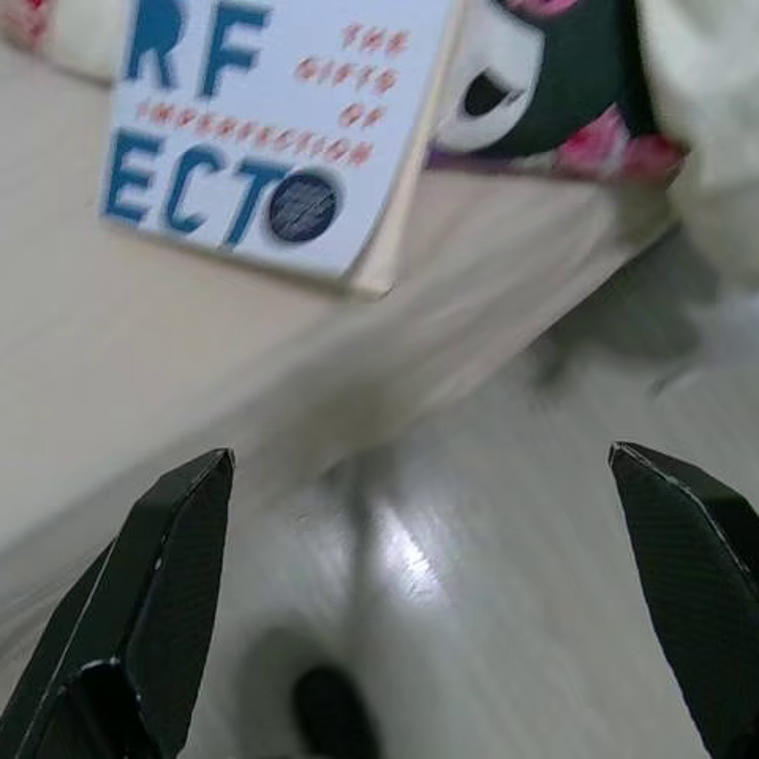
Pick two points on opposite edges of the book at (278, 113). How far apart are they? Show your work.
Actual span ≈ 11.8 cm
Edge pixels: (120, 72), (426, 152)
Span in pixels = sqrt((426 - 120)^2 + (152 - 72)^2) = 316 px
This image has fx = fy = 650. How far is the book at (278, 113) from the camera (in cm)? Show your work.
Distance from the camera = focal length * actual span / span in pixels = 650 * 11.8 / 316 = 24.3 cm
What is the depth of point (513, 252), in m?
0.276
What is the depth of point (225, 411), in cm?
25.6
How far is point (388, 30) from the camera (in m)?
0.220
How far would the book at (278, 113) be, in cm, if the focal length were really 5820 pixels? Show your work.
Distance from the camera = focal length * actual span / span in pixels = 5820 * 11.8 / 316 = 217.3 cm
